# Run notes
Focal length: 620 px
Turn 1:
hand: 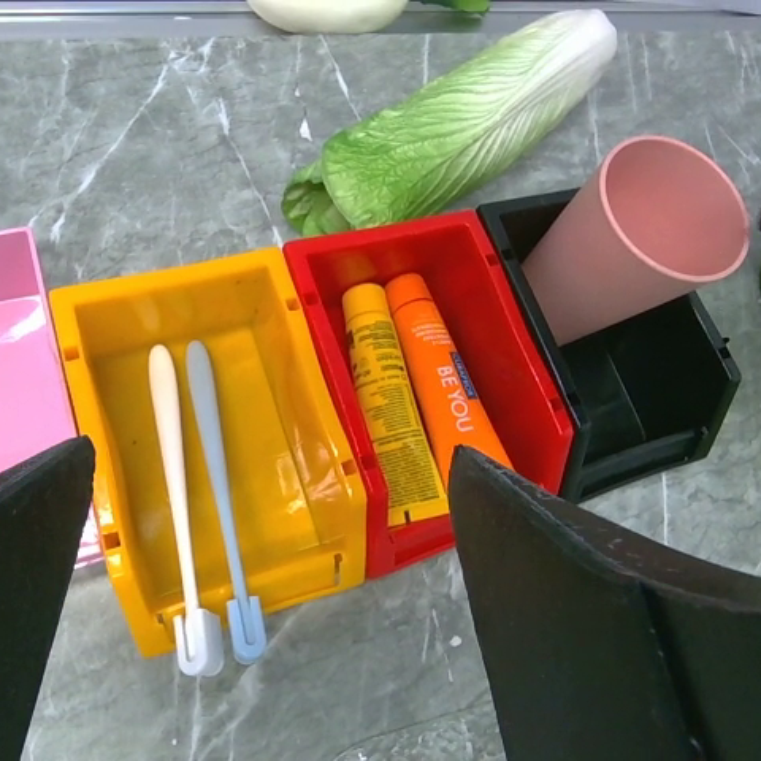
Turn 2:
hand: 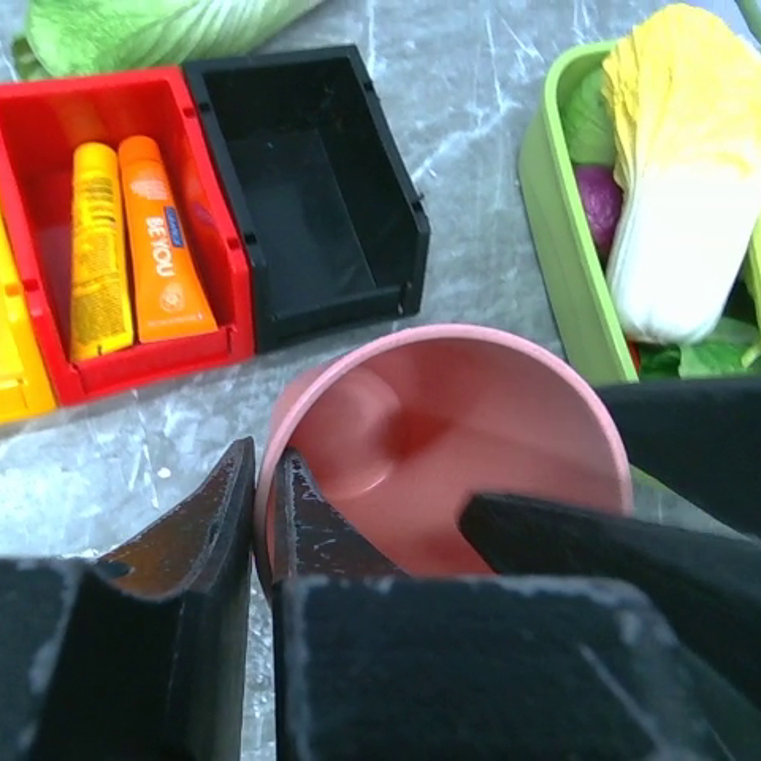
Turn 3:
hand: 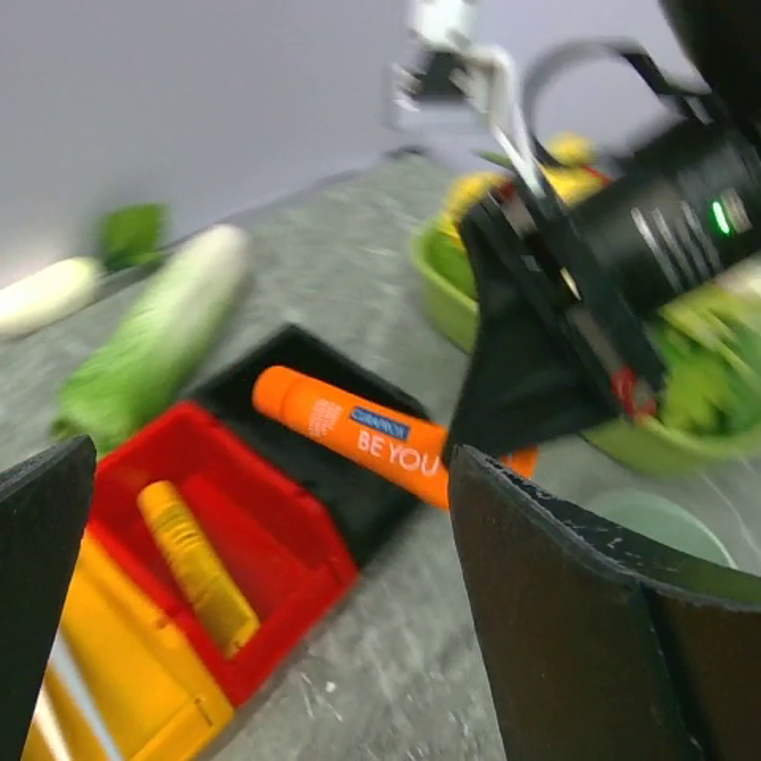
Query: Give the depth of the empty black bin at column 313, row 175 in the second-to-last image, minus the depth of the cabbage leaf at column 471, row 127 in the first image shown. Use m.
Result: 0.083 meters.
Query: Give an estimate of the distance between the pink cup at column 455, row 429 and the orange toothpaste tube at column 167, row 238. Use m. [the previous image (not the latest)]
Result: 0.250 meters.
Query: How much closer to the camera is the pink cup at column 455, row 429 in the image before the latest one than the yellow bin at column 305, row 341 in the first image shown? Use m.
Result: 0.118 meters.
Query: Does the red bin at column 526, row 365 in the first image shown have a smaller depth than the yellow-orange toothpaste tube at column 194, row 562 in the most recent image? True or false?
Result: True.
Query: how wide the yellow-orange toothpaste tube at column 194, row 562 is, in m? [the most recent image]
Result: 0.032 meters.
